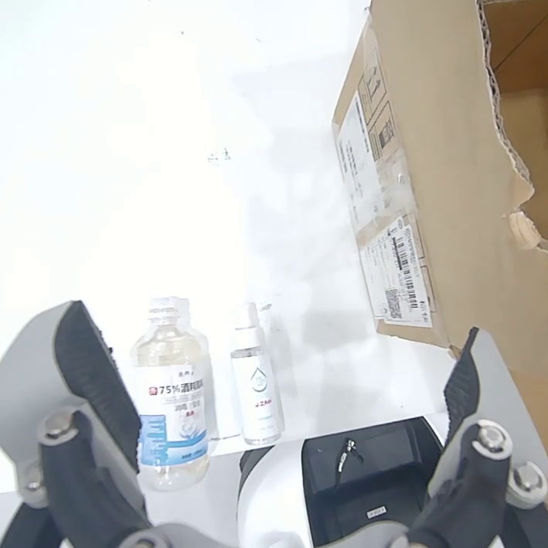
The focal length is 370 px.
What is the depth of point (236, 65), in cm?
39.2
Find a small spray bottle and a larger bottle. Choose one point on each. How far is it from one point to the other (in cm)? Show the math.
Small spray bottle: at (260, 413), depth ~ 36.0 cm
Larger bottle: at (168, 356), depth ~ 33.9 cm
Difference in the image plane ~ 10.2 cm
Depth difference = 36.0 - 33.9 = 2.1 cm
Straight-line distance = sqrt(difference in the image plane**2 + depth difference**2) = sqrt(10.2**2 + 2.1**2) = 10.4 cm
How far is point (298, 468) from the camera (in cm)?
70.0
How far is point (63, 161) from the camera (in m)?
0.383
